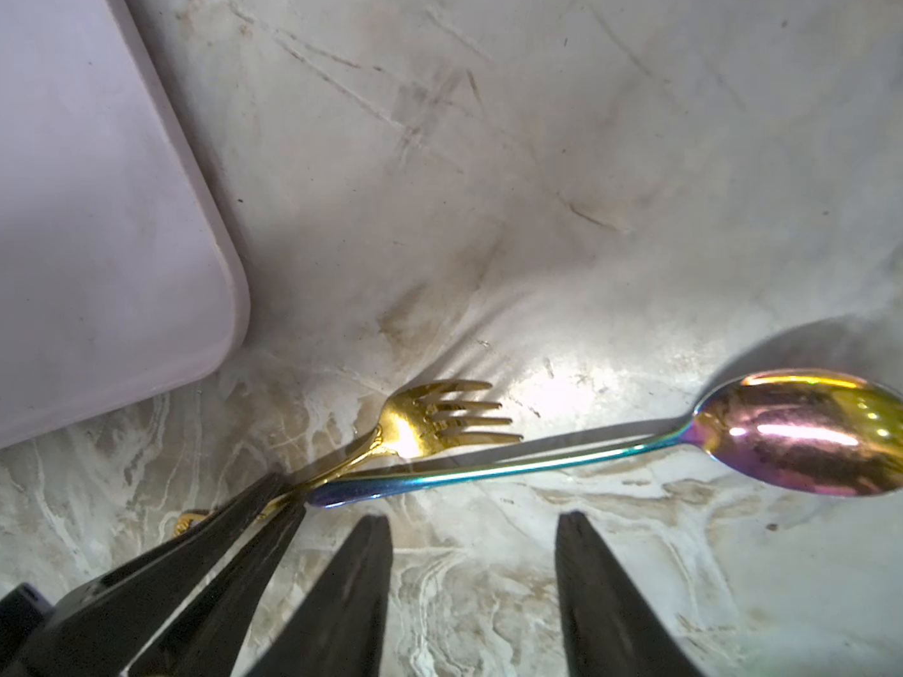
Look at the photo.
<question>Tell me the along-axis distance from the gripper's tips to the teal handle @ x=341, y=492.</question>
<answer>6.4 centimeters</answer>
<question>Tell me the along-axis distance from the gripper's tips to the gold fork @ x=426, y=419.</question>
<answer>6.3 centimeters</answer>
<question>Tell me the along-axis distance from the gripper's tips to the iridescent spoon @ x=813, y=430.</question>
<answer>2.7 centimeters</answer>
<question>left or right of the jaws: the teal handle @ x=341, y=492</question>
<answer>left</answer>
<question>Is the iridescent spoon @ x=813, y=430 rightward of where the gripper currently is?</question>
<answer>yes</answer>
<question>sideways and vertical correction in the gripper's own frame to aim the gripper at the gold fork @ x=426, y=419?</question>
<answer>left by 2.0 centimeters / down by 2.5 centimeters</answer>
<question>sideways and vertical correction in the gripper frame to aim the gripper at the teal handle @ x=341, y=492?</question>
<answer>left by 5.8 centimeters / down by 6.3 centimeters</answer>
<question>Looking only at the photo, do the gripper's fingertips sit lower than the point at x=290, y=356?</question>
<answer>yes</answer>
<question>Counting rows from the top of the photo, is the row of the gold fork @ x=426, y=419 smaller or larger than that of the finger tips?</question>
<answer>smaller</answer>
